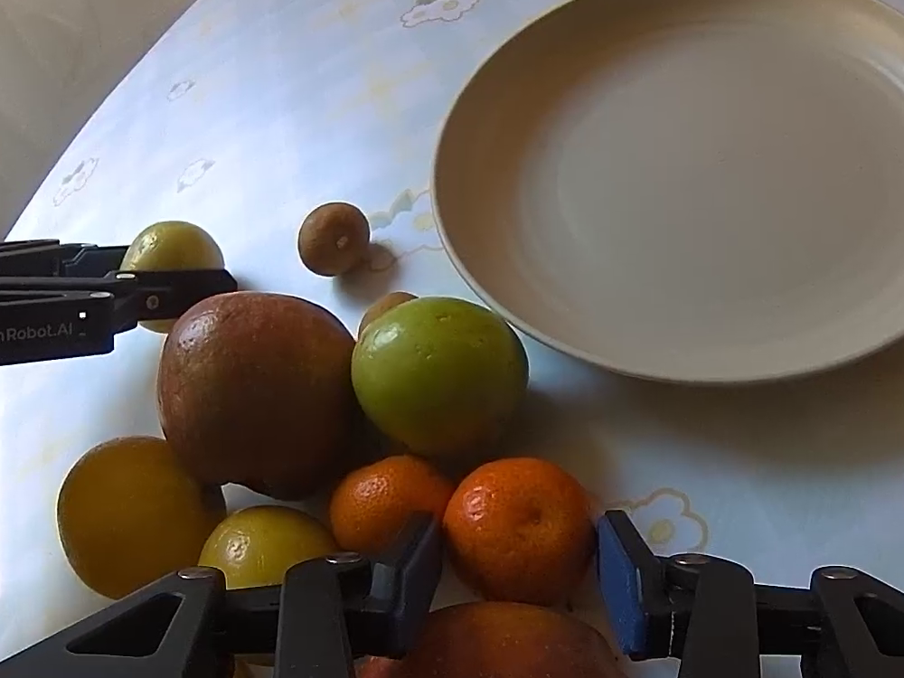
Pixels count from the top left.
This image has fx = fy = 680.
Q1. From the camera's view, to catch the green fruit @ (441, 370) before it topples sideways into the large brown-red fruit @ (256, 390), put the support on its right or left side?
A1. left

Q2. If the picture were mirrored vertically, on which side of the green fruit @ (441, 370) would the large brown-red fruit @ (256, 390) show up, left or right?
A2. left

